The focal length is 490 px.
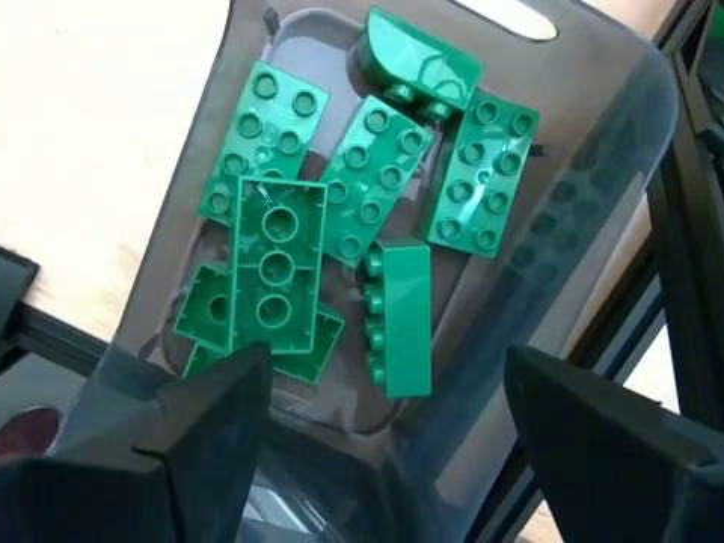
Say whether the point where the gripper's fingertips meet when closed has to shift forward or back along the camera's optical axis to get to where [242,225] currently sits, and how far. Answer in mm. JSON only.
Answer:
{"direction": "forward", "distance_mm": 65}

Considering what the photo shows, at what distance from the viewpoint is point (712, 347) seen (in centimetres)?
12.6

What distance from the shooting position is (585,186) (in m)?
0.21

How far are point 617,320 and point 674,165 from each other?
9.2 cm

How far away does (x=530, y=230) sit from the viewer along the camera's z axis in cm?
22.6

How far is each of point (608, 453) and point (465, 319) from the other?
0.542ft

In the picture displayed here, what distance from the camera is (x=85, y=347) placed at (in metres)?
0.22

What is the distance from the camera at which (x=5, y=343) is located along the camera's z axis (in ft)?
0.68

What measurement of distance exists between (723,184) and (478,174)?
0.270 ft

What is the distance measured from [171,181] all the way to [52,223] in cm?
5.4

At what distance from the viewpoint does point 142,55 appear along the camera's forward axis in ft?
0.65

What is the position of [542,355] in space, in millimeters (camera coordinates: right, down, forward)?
(36, 17, 98)

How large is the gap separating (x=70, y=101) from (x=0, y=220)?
0.195ft

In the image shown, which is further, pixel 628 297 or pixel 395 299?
pixel 628 297

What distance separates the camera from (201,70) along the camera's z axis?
201 mm

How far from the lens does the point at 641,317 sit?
0.23m

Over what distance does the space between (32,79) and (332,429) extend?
0.20 metres

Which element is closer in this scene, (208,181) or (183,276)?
(208,181)

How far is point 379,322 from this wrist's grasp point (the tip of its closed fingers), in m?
0.09

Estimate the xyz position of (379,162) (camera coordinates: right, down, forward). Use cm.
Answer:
(0.7, -4.4, 19.7)

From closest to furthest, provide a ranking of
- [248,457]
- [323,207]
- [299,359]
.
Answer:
[248,457], [323,207], [299,359]

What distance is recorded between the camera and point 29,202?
0.663 ft

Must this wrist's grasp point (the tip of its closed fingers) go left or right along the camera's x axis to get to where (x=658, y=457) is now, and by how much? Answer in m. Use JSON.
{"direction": "right", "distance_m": 0.030}

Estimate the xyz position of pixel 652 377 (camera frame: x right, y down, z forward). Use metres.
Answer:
(0.151, 0.055, 0.256)

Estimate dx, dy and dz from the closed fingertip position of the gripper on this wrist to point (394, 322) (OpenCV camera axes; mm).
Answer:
(5, 1, 86)

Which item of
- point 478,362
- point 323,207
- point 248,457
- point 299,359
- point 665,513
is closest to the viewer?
point 665,513

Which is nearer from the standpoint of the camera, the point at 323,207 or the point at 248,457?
the point at 248,457
